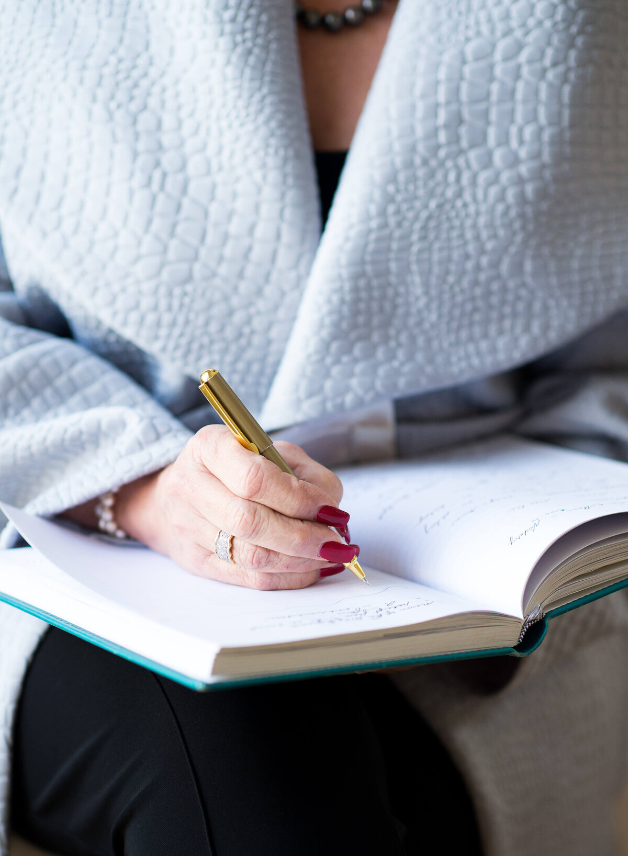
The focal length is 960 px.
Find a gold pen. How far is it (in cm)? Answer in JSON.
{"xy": [250, 432], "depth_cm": 47.0}
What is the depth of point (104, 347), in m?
0.67
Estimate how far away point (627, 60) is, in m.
0.64
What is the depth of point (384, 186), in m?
0.62
